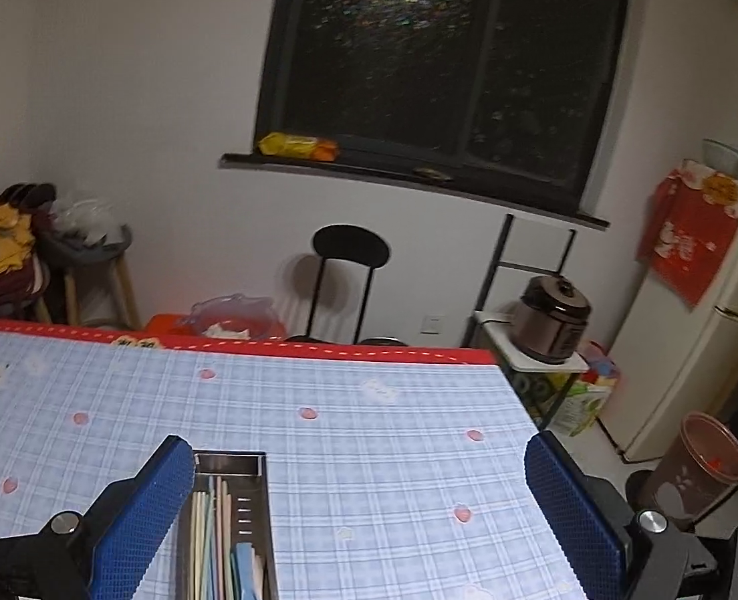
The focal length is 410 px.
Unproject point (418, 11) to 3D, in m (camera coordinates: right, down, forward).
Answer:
(0.182, -1.021, 1.189)

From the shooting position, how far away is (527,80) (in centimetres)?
138.8

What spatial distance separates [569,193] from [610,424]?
3.739 ft

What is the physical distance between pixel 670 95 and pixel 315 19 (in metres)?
1.54

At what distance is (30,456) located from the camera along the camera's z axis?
39.3cm

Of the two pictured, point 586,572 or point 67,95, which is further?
point 67,95

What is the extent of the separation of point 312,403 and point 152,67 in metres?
1.15

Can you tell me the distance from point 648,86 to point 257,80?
62.56 inches

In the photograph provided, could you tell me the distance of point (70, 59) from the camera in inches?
36.04

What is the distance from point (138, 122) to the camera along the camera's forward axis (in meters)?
1.10

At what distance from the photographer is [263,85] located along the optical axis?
118.8 centimetres

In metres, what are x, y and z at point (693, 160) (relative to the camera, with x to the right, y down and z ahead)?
(1.466, -0.649, 1.348)

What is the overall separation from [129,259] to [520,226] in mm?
1497

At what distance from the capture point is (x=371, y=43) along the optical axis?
4.033ft

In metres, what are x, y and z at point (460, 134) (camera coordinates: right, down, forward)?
(0.350, -0.635, 1.460)

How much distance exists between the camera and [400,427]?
2.037 feet

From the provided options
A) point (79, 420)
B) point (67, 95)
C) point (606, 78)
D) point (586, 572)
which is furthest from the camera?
point (606, 78)

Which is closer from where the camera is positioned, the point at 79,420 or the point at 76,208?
the point at 79,420

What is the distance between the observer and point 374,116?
1.37 m

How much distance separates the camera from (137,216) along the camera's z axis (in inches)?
48.87

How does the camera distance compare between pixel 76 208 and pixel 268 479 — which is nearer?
pixel 268 479

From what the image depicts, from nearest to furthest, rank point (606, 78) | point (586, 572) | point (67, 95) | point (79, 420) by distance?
1. point (586, 572)
2. point (79, 420)
3. point (67, 95)
4. point (606, 78)

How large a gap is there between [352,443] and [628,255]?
1811 millimetres
